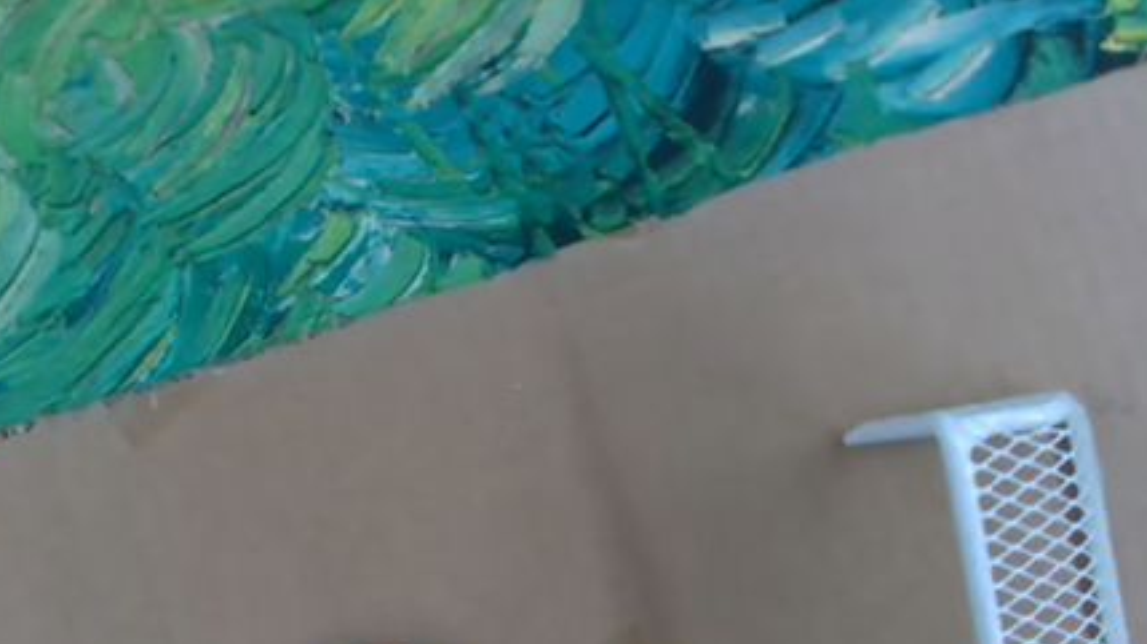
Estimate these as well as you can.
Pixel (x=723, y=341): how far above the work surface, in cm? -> 0.0 cm
